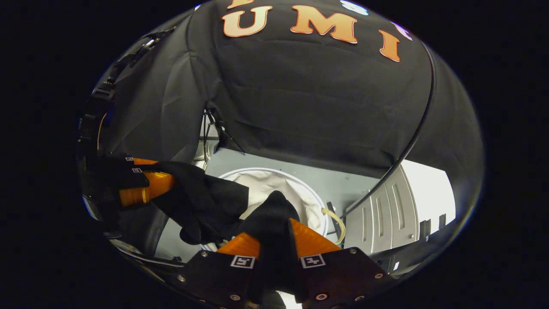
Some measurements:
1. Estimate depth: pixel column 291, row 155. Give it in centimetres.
roughly 113.0 centimetres
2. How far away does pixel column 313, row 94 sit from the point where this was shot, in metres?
roughly 0.703 metres
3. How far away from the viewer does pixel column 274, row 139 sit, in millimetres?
roughly 1041 millimetres
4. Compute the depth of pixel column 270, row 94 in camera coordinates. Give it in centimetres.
roughly 76.5 centimetres
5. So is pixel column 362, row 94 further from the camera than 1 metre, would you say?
no
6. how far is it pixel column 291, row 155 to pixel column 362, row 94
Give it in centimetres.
roughly 76.2 centimetres
